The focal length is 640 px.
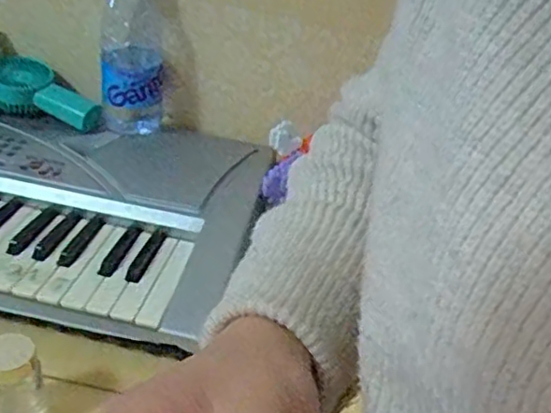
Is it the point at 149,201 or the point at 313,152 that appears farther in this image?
the point at 149,201

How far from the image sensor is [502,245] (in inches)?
6.30

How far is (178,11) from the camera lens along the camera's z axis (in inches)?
29.77

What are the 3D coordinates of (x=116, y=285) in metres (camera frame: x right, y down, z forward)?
(-0.147, 0.073, 0.588)

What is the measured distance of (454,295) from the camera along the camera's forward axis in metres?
0.17

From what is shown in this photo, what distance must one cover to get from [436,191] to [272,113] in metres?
0.61

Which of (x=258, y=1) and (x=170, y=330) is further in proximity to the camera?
(x=258, y=1)

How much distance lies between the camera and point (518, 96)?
0.17 metres

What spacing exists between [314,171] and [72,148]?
45.9 centimetres

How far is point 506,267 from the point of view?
158 millimetres

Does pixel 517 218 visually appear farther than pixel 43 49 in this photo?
No

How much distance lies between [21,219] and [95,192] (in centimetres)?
7.9

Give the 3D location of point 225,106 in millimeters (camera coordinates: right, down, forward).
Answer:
(-62, -123, 793)

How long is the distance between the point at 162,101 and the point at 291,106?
0.519 feet

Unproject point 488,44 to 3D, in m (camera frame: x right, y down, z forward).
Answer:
(0.059, -0.045, 0.181)

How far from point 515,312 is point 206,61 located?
0.68 meters

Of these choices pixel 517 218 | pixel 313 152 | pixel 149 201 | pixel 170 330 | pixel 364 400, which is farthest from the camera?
pixel 149 201

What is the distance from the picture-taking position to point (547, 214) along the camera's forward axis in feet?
0.50

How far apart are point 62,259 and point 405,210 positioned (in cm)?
47.0

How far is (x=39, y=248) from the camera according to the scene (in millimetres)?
611

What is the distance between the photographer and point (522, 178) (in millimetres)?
162

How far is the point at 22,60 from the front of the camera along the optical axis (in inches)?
31.20

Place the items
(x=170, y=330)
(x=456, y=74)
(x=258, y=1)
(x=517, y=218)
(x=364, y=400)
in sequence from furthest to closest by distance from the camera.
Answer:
(x=258, y=1) > (x=170, y=330) > (x=364, y=400) > (x=456, y=74) > (x=517, y=218)
